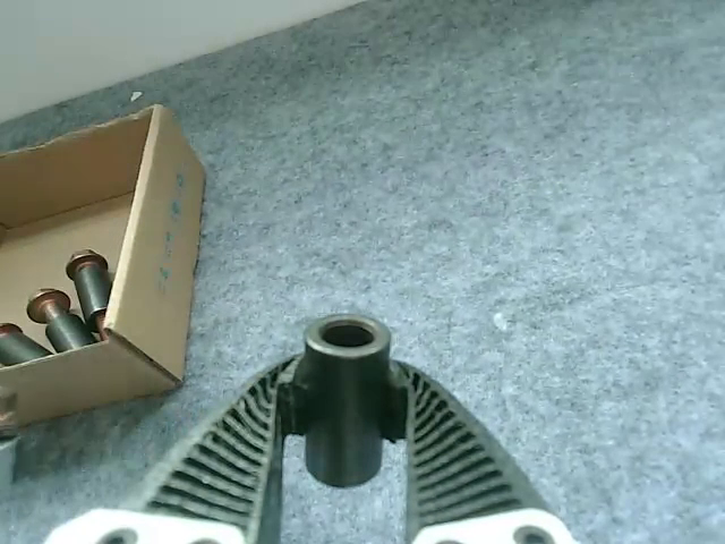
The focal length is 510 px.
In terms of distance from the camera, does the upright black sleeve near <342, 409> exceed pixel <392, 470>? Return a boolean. false
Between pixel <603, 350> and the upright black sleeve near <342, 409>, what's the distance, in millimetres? In the real scene, pixel <603, 350> and the upright black sleeve near <342, 409> are separated by 131 millimetres, point to point.
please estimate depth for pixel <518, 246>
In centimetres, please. The distance from the camera to pixel <518, 246> is 23.7 centimetres.
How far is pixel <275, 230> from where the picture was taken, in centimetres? Pixel <275, 230> is at a depth of 28.3 centimetres.
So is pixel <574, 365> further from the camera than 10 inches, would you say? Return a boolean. false
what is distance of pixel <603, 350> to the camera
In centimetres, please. Pixel <603, 350> is at a depth of 19.9 centimetres.
